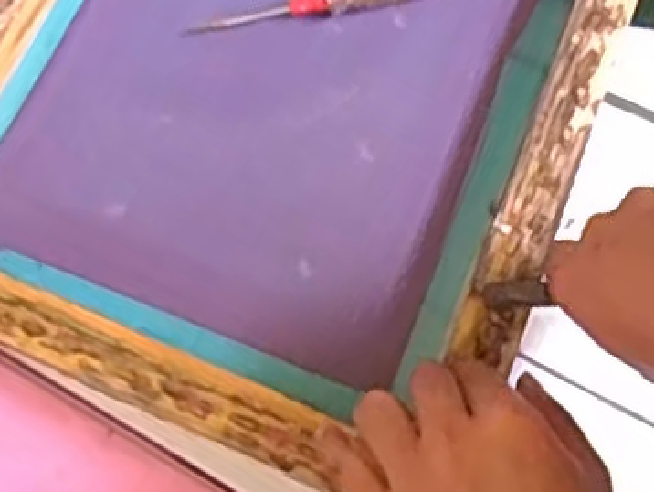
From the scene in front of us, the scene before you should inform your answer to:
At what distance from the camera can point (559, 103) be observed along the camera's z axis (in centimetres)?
58.5

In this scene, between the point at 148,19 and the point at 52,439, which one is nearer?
the point at 52,439

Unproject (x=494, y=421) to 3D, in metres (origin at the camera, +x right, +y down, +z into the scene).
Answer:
(0.068, 0.071, 0.450)

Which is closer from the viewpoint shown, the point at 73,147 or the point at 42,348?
the point at 42,348

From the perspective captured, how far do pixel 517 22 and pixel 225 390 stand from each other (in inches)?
10.89

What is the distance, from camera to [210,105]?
0.621m

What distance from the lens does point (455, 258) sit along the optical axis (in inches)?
23.68

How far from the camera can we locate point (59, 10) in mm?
625

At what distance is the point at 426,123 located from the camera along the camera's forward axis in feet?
2.025

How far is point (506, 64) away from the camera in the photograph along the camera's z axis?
630mm

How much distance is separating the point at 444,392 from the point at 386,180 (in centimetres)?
16.6

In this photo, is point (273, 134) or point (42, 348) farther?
point (273, 134)

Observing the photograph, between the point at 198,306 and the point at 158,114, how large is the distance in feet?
0.383

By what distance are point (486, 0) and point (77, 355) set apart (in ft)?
1.020

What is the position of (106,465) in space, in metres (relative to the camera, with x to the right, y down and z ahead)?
(-0.113, 0.112, 0.566)

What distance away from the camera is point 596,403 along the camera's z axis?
0.567 meters

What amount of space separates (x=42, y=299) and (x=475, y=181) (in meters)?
0.247

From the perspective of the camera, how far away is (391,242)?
0.602 meters

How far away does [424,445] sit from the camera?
458mm

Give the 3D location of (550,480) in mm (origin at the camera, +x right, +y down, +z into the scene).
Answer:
(89, 93, 443)

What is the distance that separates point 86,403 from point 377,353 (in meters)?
0.156
